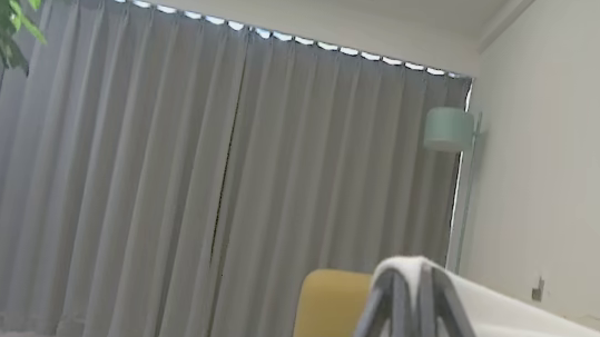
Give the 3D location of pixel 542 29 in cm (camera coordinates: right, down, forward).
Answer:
(118.4, -69.4, 260.2)

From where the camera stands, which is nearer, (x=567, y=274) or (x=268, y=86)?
(x=567, y=274)

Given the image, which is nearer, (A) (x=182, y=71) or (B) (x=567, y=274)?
(B) (x=567, y=274)

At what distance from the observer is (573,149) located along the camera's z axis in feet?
6.64

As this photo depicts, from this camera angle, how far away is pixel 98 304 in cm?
345.7

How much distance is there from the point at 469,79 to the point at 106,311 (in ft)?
9.02

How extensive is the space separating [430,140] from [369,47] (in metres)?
0.87

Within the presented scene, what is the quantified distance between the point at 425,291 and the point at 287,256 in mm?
3474

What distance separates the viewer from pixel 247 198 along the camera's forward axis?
3560 millimetres

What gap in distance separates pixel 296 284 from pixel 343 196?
2.107ft

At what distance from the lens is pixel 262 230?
11.611ft

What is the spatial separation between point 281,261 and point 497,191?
1.45m

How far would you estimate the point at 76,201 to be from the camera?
3.54m

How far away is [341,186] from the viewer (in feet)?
11.76

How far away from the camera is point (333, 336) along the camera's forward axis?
2.59 m

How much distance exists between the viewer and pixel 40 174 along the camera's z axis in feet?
11.70

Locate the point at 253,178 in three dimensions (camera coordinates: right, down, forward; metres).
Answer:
(-0.283, 0.071, 3.579)

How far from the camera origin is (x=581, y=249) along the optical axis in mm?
1805

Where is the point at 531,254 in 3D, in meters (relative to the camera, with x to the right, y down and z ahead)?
(0.995, 0.364, 2.211)

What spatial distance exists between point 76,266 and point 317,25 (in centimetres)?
209.8
